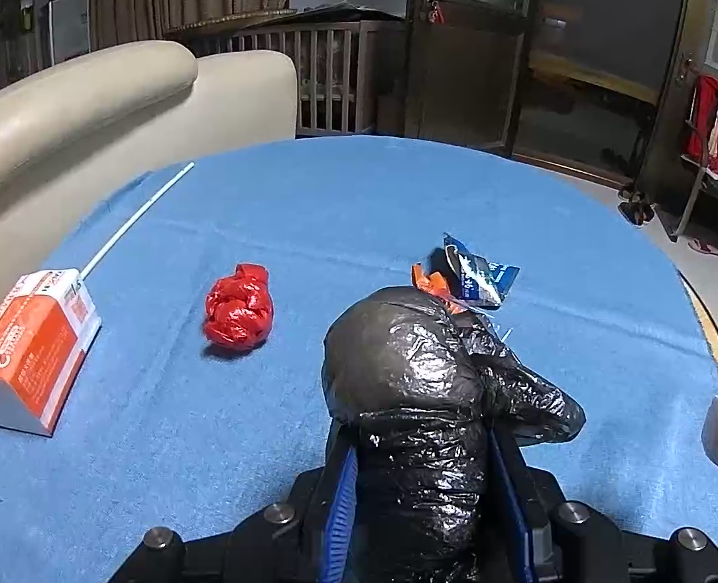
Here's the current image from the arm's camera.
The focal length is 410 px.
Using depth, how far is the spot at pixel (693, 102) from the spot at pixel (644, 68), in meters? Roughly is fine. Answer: approx. 0.42 meters
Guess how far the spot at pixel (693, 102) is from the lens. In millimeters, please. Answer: approx. 1617 millimeters
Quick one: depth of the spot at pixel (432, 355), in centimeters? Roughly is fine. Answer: approx. 9 centimeters
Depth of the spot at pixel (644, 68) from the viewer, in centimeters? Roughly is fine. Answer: approx. 186 centimeters
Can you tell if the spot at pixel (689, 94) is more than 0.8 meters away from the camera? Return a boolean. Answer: true
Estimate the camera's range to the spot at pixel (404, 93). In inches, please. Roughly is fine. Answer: approx. 70 inches
